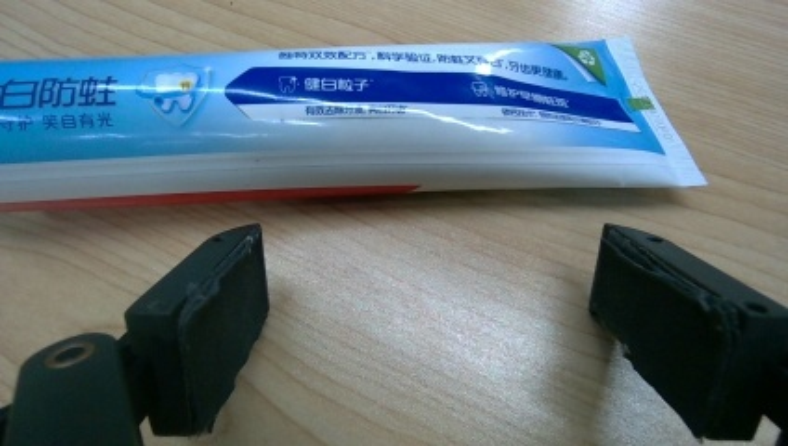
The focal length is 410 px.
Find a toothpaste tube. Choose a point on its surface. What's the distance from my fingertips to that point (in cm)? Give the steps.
Where the fingertips would meet: at (425, 246), depth ≈ 11.2 cm
Toothpaste tube: at (370, 119), depth ≈ 9.9 cm
Ahead = object depth - fingertip depth = 9.9 - 11.2 = -1.3 cm
Right of the fingertips ≈ -1.4 cm
Down from the fingertips ≈ -3.2 cm
Distance = sqrt(ahead^2 + right^2 + down^2) = sqrt((-1.3)^2 + (-1.4)^2 + (-3.2)^2) = 3.7 cm
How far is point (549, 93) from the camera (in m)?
0.112
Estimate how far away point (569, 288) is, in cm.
10.6
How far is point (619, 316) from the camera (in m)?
0.080
